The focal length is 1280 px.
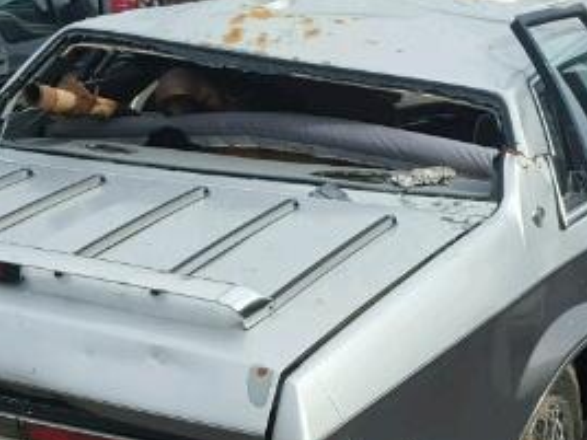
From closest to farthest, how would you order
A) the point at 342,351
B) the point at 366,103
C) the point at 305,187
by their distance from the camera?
1. the point at 342,351
2. the point at 305,187
3. the point at 366,103

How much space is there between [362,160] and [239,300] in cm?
119

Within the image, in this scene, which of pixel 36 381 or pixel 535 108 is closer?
pixel 36 381

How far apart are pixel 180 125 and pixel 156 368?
1575 millimetres

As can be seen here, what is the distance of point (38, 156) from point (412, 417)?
171 cm

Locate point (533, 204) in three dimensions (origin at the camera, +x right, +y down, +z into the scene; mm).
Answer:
(619, -38, 3336)

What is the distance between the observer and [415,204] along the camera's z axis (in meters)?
3.28

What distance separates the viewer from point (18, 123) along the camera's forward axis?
4.15 meters

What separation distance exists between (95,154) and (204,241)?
0.96 meters

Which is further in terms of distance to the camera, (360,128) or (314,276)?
(360,128)

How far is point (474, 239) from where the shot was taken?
3.06 meters

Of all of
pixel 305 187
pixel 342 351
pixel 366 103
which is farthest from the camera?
pixel 366 103

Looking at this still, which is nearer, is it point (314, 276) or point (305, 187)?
point (314, 276)

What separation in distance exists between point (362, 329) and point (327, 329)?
0.24 ft

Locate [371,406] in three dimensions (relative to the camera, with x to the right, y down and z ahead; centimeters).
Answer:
(16, 37, 256)

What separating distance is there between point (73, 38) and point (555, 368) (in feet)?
6.19

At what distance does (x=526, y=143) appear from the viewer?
135 inches

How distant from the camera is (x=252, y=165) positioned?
3.66m

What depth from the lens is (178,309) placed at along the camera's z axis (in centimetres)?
265

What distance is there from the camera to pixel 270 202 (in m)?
3.30

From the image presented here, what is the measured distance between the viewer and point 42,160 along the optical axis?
3854 mm

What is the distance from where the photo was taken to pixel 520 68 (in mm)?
3663

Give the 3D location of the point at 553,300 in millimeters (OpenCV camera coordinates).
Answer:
(674, 211, 3333)
